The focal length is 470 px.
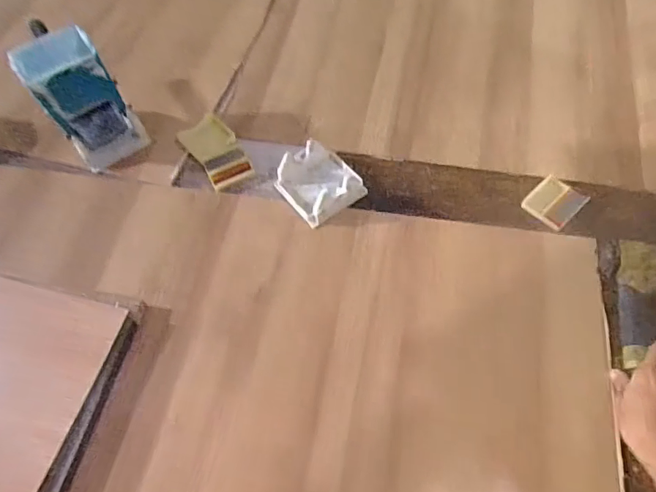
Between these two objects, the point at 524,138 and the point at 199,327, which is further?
the point at 524,138

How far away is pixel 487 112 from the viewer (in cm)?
77.3

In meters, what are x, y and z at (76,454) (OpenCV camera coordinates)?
(-0.280, 0.232, 0.519)

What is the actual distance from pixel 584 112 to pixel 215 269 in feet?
2.08

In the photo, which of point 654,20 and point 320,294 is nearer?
point 320,294

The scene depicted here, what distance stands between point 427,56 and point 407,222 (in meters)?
0.35

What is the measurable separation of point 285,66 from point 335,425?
0.60 metres

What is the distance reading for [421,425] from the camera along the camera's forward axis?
0.55 meters

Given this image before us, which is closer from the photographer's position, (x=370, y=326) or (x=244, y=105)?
(x=370, y=326)

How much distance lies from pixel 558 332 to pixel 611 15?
2.029 ft

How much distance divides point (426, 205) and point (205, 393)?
1.343 feet

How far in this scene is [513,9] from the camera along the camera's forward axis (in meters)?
0.86

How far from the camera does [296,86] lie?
2.641 feet

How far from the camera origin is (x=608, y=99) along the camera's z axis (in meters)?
0.77

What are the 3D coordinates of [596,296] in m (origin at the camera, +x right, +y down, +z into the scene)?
(0.351, 0.066, 0.611)

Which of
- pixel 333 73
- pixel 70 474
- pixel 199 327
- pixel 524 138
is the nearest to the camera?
pixel 70 474

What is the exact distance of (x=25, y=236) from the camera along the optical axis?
59.0cm

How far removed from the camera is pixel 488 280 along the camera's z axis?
0.63 meters

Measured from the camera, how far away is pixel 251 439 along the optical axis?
55.3 cm

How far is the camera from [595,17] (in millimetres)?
837

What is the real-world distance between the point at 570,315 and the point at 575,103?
0.37 metres

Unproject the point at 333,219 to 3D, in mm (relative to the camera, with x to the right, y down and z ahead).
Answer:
(8, -40, 692)

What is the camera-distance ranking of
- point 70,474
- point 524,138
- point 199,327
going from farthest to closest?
point 524,138 > point 199,327 > point 70,474
